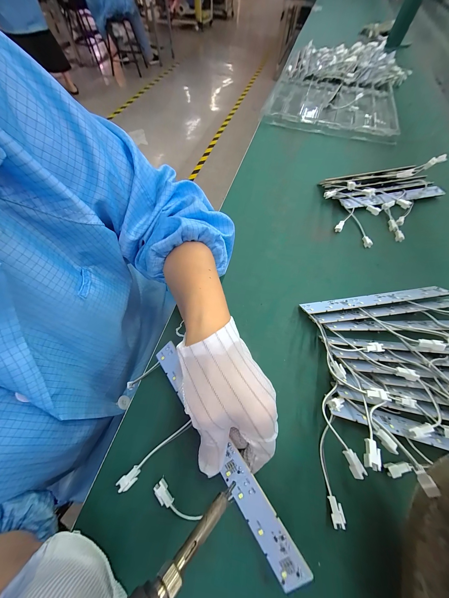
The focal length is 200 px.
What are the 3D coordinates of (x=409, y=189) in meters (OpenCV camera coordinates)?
(0.335, -0.198, 0.362)

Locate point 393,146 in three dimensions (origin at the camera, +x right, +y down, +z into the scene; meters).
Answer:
(0.383, -0.346, 0.453)

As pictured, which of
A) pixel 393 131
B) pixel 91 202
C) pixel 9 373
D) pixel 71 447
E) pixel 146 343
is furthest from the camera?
pixel 393 131

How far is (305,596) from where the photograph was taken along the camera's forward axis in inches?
6.16

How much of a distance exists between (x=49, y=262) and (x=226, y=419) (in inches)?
7.37

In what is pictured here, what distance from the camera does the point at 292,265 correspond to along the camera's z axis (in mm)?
296

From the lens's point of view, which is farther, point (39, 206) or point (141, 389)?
point (141, 389)

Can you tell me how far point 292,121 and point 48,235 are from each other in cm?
57.3

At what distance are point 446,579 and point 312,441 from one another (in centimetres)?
10.4

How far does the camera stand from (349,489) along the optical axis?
18.0 centimetres

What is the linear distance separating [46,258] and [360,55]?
0.97 meters

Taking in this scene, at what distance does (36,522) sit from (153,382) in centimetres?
15.7

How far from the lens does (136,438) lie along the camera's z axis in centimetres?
19.6

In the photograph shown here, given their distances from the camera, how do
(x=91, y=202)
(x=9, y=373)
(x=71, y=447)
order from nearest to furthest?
(x=9, y=373) < (x=91, y=202) < (x=71, y=447)

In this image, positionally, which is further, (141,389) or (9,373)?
(141,389)

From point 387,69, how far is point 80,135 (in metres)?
0.91

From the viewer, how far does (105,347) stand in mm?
228

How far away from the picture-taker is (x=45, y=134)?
15.0 cm

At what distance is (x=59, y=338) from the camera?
0.624 ft

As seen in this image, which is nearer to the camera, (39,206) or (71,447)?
(39,206)

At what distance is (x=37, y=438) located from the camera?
0.572ft

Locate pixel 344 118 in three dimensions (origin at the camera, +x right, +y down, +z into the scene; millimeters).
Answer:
(320, -485, 535)

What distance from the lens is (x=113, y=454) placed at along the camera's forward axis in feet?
0.62
